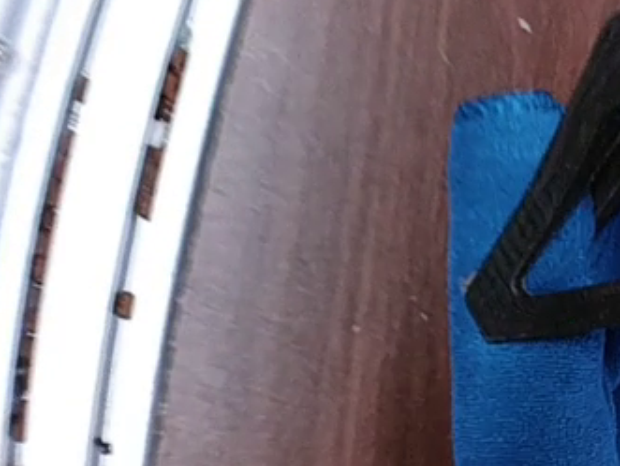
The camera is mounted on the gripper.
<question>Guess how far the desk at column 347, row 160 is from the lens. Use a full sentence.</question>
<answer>The desk at column 347, row 160 is at a depth of 0.181 m.</answer>
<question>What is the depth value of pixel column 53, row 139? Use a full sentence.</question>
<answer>The distance from the camera to pixel column 53, row 139 is 0.185 m.</answer>
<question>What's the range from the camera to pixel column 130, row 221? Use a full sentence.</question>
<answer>The scene depth at pixel column 130, row 221 is 0.183 m.</answer>
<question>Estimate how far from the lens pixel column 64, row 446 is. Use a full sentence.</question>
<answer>Looking through the camera, pixel column 64, row 446 is about 0.180 m away.</answer>
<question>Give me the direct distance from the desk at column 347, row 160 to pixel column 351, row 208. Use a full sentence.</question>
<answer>Measured point to point, the desk at column 347, row 160 and pixel column 351, row 208 are 0.014 m apart.</answer>
